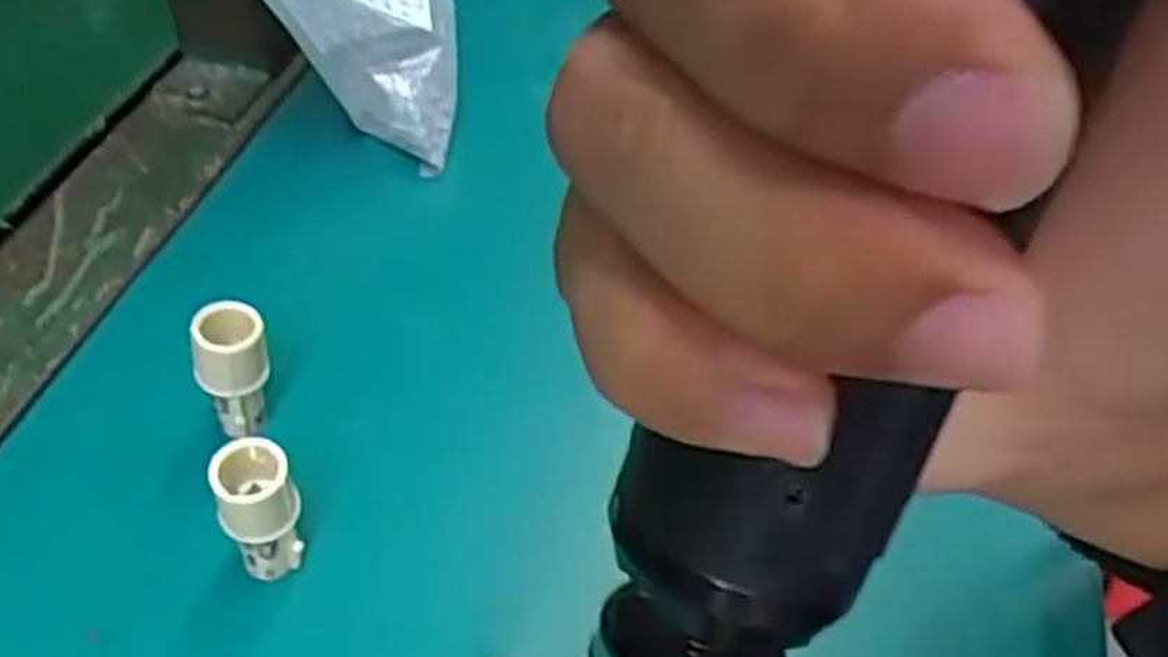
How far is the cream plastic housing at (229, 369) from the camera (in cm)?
32.3
